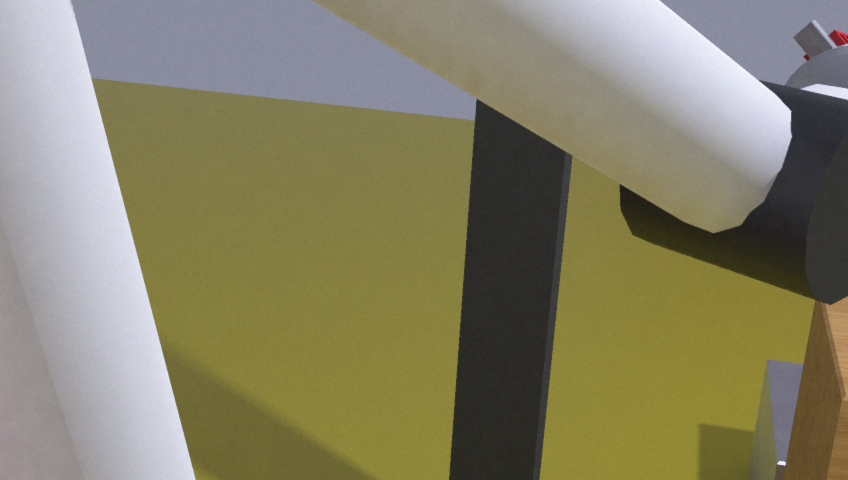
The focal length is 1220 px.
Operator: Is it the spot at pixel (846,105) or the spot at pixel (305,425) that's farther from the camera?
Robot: The spot at pixel (305,425).
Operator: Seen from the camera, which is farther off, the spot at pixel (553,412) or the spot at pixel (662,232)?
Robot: The spot at pixel (553,412).
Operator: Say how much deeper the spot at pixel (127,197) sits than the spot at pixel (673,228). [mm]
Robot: Roughly 3250 mm.
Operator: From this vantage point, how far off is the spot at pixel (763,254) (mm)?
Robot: Roughly 432 mm.
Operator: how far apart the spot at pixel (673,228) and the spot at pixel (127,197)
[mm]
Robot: Roughly 3402 mm.
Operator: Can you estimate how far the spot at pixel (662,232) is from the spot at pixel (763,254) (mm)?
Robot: Roughly 46 mm.
